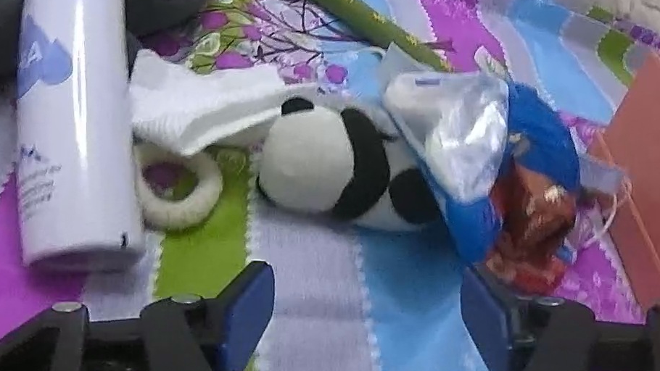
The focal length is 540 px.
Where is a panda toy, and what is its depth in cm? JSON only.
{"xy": [335, 162], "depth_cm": 29.0}
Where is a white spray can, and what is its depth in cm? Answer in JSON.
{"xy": [73, 117], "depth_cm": 22.0}
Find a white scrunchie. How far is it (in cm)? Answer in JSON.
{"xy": [166, 214], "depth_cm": 26.8}
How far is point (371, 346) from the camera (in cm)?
25.1
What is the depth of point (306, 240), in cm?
29.3
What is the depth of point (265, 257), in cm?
27.4
